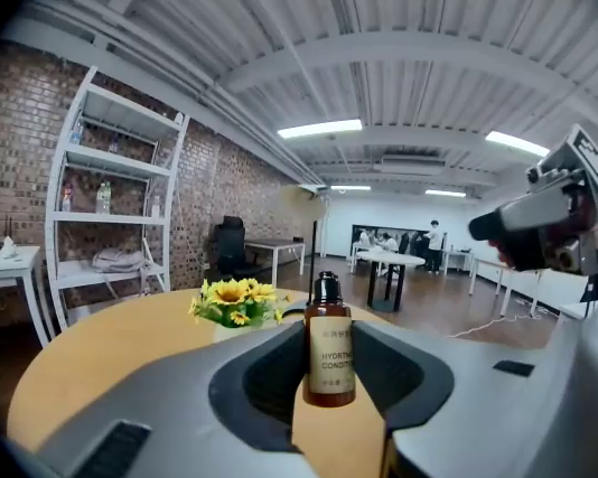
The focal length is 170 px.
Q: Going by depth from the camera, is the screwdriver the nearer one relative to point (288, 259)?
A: I don't see the screwdriver anywhere in the frame.
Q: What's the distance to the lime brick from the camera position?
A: I can't tell, because I don't see any lime brick.
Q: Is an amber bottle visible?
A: Yep.
